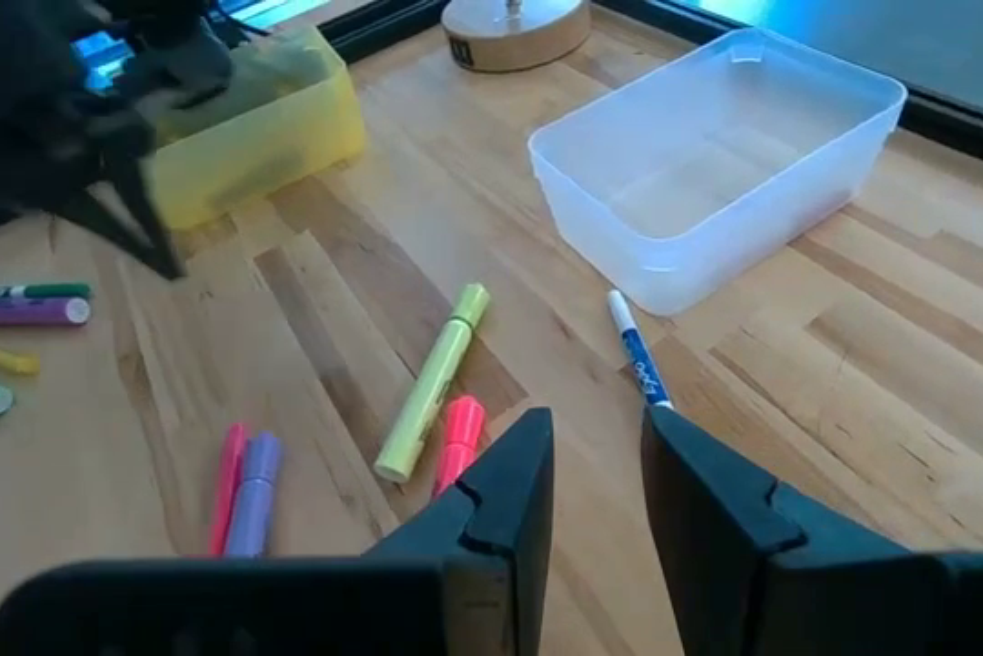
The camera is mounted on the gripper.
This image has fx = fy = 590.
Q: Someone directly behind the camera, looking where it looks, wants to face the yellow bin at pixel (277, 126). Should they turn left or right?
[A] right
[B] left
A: B
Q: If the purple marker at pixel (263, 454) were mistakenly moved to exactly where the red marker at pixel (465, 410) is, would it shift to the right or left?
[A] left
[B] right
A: B
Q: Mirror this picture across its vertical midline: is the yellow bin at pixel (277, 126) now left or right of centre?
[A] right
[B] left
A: A
